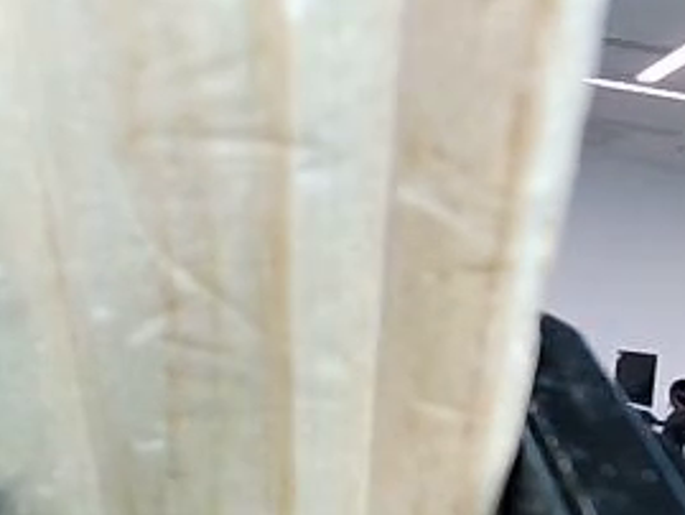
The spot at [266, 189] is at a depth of 5 cm.
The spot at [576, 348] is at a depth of 7 cm.
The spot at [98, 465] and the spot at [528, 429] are 3 cm apart.
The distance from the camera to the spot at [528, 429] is 7 cm.
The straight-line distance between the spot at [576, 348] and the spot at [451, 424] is 2 cm.
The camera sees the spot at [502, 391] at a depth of 6 cm.
